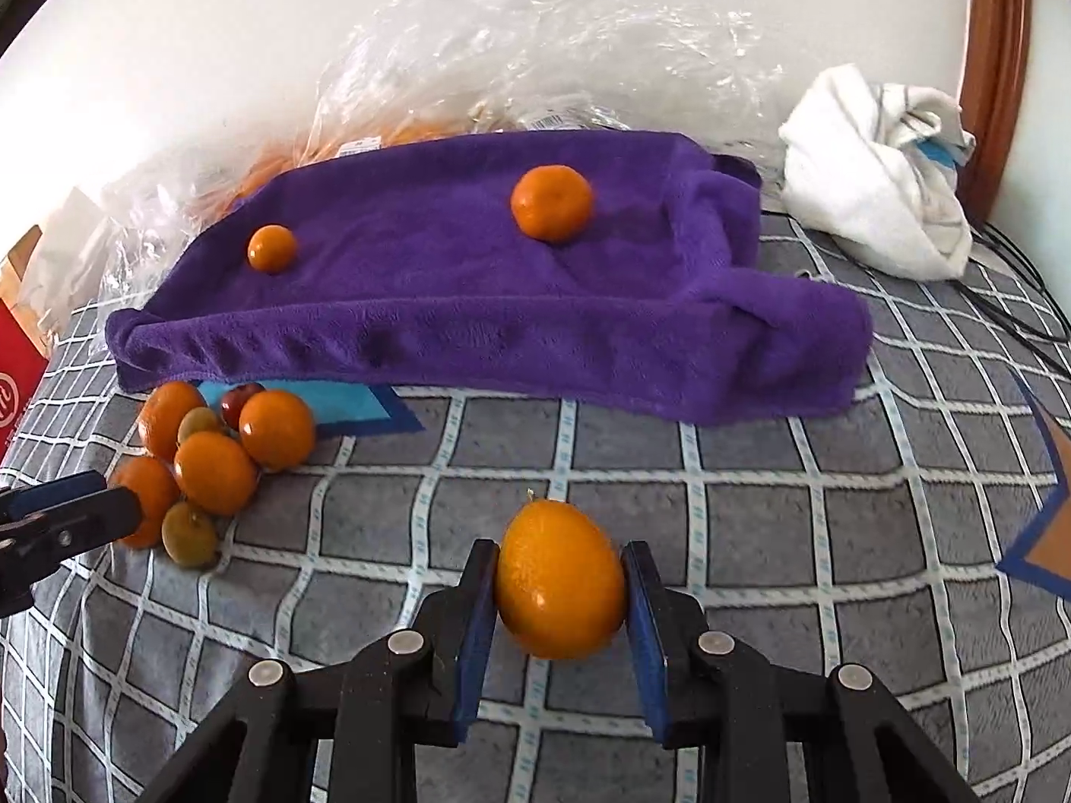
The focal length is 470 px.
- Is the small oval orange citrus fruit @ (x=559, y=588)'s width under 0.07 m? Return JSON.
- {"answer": true}
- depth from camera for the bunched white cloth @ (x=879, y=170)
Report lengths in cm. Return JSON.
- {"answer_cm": 17.8}
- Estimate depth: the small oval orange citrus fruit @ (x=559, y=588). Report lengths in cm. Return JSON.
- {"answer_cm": 9.8}
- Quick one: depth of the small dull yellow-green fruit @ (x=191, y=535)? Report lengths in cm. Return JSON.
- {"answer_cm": 13.2}
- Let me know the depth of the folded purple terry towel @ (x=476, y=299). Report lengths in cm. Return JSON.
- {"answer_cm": 15.7}
